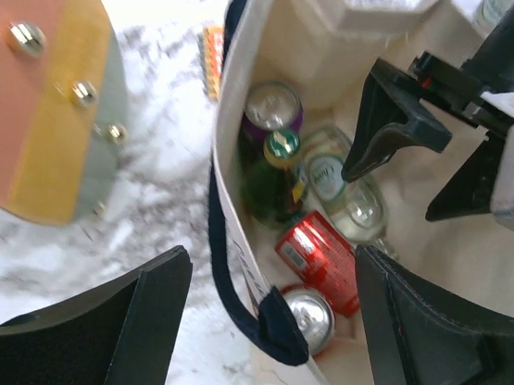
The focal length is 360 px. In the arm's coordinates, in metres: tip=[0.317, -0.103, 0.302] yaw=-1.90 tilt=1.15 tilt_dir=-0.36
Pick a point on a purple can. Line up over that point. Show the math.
Purple can: at (272, 105)
Spot straight below the gripper: (265, 289)
Error right in the image ~ 0.003 m
Error up in the image ~ 0.167 m
Image right, in the arm's axes = (cos(yaw), sin(yaw)) = (cos(-1.90), sin(-1.90)) = (-0.323, -0.946)
Image up, in the arm's axes = (-sin(yaw), cos(yaw)) = (0.946, -0.323)
Move = error right * image right + error up * image up = 0.003 * (-0.323, -0.946) + 0.167 * (0.946, -0.323) = (0.157, -0.057) m
Target = tip + move = (0.317, -0.103) + (0.157, -0.057) = (0.474, -0.160) m
Length of the move = sqrt(0.157**2 + (-0.057)**2) = 0.167 m
Lined up before the move (within 0.02 m)? 0.167 >= 0.02, so no
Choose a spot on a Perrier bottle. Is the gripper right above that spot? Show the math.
Perrier bottle: at (274, 186)
Spot straight below the gripper: (265, 289)
Error right in the image ~ 0.005 m
Error up in the image ~ 0.080 m
Image right, in the arm's axes = (cos(yaw), sin(yaw)) = (cos(-1.90), sin(-1.90)) = (-0.323, -0.946)
Image up, in the arm's axes = (-sin(yaw), cos(yaw)) = (0.946, -0.323)
Move = error right * image right + error up * image up = 0.005 * (-0.323, -0.946) + 0.080 * (0.946, -0.323) = (0.074, -0.031) m
Target = tip + move = (0.317, -0.103) + (0.074, -0.031) = (0.391, -0.134) m
Length of the move = sqrt(0.074**2 + (-0.031)**2) = 0.080 m
Lined up (within 0.02 m)? 0.080 >= 0.02, so no
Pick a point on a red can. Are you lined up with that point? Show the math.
Red can: at (311, 248)
Spot straight below the gripper: (265, 289)
Error right in the image ~ 0.046 m
Error up in the image ~ 0.038 m
Image right, in the arm's axes = (cos(yaw), sin(yaw)) = (cos(-1.90), sin(-1.90)) = (-0.323, -0.946)
Image up, in the arm's axes = (-sin(yaw), cos(yaw)) = (0.946, -0.323)
Move = error right * image right + error up * image up = 0.046 * (-0.323, -0.946) + 0.038 * (0.946, -0.323) = (0.021, -0.056) m
Target = tip + move = (0.317, -0.103) + (0.021, -0.056) = (0.338, -0.159) m
Length of the move = sqrt(0.021**2 + (-0.056)**2) = 0.060 m
Lined up (within 0.02 m)? 0.060 >= 0.02, so no
